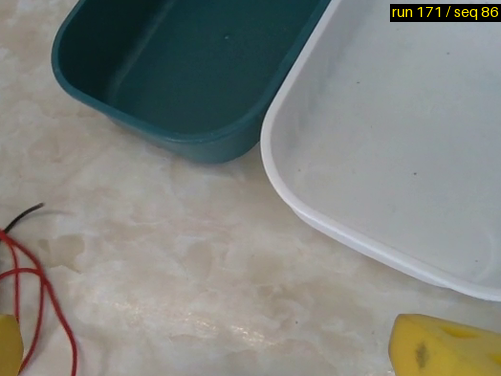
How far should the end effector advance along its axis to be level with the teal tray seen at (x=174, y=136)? 14.1 centimeters
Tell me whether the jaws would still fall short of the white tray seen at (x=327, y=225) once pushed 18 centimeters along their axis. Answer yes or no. No
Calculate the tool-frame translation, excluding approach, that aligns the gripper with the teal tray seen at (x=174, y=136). Left: 1.7 centimeters, up: 0.7 centimeters
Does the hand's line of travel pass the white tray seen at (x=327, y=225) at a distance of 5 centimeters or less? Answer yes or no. No
